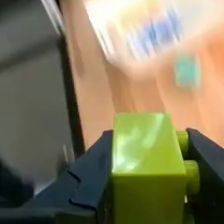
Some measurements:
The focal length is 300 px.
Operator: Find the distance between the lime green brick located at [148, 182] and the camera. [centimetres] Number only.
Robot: 7.8
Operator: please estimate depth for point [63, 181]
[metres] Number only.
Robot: 0.071
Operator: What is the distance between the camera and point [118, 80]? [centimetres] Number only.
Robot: 51.6
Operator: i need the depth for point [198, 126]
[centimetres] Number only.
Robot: 43.5
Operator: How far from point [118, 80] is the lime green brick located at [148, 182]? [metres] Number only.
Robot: 0.443
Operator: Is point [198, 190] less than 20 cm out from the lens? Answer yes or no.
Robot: Yes.
